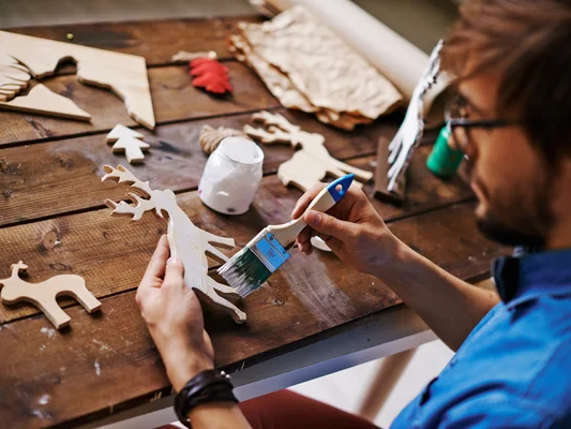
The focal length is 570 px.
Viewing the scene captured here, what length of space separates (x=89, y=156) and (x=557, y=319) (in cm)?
90

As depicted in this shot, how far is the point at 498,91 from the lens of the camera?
0.65 metres

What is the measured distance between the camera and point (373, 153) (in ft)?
4.88

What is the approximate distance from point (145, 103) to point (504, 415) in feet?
3.32

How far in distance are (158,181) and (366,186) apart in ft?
1.65

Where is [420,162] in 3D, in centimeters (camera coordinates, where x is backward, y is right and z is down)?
(-154, 37, -14)

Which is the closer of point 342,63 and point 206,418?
point 206,418

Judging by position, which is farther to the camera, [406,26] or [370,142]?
[406,26]

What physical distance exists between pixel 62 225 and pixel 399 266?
611 mm

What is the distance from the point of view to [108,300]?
2.98 ft

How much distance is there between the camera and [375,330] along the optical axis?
111 centimetres

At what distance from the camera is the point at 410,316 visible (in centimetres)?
117

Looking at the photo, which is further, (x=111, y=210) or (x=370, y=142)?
(x=370, y=142)

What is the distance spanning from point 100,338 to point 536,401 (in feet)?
1.97

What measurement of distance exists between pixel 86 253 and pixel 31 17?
4.47 feet

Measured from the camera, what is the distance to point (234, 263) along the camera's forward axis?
958 mm

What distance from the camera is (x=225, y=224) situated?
113cm

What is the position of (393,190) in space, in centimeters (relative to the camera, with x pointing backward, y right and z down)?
(-136, 26, -6)

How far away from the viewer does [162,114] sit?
1.35 meters

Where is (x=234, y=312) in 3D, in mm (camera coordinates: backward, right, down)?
(-933, -84, 161)

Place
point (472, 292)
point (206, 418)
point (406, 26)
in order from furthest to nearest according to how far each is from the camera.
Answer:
point (406, 26), point (472, 292), point (206, 418)

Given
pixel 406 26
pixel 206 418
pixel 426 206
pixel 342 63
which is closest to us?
pixel 206 418

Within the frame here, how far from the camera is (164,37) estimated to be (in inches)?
63.0
